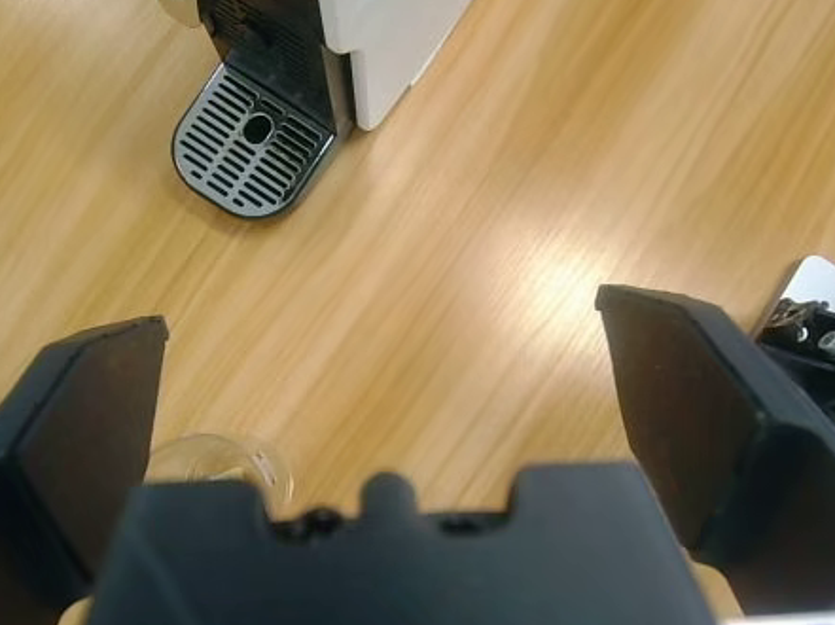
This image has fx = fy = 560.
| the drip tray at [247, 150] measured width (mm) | 84 |
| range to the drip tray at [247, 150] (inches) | 13.4 |
